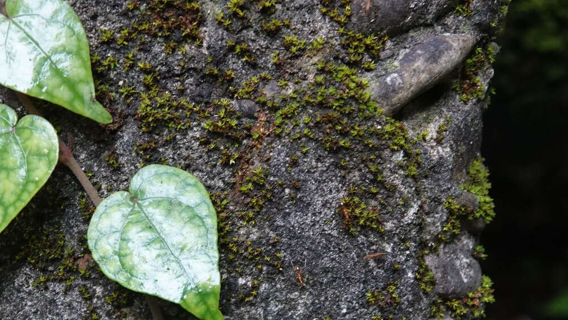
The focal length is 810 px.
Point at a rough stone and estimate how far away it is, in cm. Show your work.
Pixel: (419, 70)
Endpoints: (375, 100), (471, 35)
Span in pixels = sqrt((471 - 375)**2 + (100 - 35)**2) = 116 px
Real span ~ 4.1 cm
Depth = focal length * real span / span in pixels = 810 * 4.1 / 116 = 28.6 cm
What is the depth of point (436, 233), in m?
0.301
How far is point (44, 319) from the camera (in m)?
0.299
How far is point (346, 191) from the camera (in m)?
0.293
